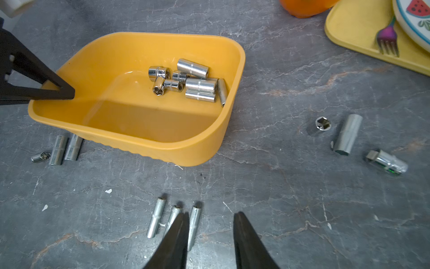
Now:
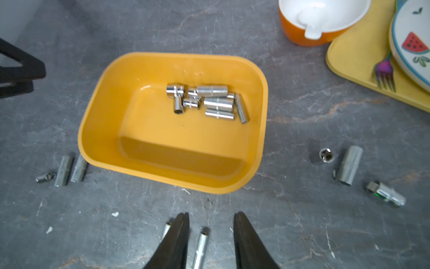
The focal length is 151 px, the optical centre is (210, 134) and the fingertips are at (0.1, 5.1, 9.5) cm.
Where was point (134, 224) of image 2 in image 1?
[127, 200]
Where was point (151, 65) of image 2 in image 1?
[135, 46]
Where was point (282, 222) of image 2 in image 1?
[277, 194]
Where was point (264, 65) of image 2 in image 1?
[260, 39]
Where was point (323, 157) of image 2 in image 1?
[319, 127]
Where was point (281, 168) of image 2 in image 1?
[276, 141]
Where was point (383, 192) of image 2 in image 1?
[383, 159]
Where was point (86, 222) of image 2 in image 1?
[80, 199]
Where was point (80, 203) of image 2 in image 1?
[75, 181]
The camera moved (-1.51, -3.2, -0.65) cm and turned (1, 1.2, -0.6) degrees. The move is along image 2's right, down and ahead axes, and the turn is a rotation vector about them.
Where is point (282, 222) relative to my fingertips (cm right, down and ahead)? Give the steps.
In image 1: (277, 194)
Lens distortion: small, but non-square pixels can throw off triangulation
Estimated depth ≈ 19.6 cm
Right of the camera ≈ 9.5 cm
Down from the camera ≈ 10.7 cm
From the fingertips = (right, down, depth) − fingertips = (9.5, 10.7, 19.6) − (0.1, 5.1, 9.5) = (9.4, 5.6, 10.1) cm
Would the fingertips close on that exact spot? no
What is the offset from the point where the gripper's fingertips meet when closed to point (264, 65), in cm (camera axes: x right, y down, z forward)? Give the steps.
In image 1: (260, 39)
Lens distortion: small
With the camera's turn undone = (260, 39) rotated by (-1, -1.2, 0.6) degrees = (257, 44)
Shift in y = 44 − 65 = -21 px
Pixels from centre = 44 − 134 = -90 px
Depth = (focal length × move down − pixels from centre × move ahead) ÷ shift = (151 × (-3.2) − (-90) × (-0.65)) ÷ (-21) = (-483.2 − 58.5) ÷ (-21) = -541.7 ÷ (-21) = 25.8 cm
Right of the camera ≈ 9.3 cm
Down from the camera ≈ -11.0 cm
From the fingertips = (right, down, depth) − fingertips = (9.3, -11.0, 25.8) − (0.1, 5.1, 9.5) = (9.2, -16.1, 16.3) cm
Would the fingertips close on that exact spot? no
